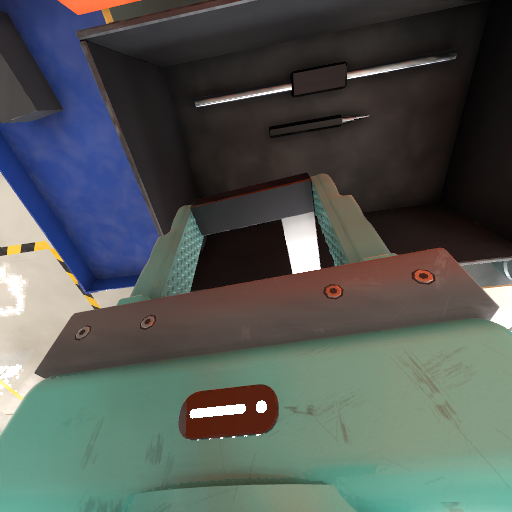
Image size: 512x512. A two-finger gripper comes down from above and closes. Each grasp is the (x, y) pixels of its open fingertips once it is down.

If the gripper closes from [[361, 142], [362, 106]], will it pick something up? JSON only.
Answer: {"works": false, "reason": "slips"}

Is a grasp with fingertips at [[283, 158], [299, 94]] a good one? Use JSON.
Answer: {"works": false, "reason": "blocked"}

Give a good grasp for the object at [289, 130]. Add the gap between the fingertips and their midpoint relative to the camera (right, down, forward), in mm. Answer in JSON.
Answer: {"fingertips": [[317, 105], [318, 141]], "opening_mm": 36, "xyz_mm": [70, -148, 272]}

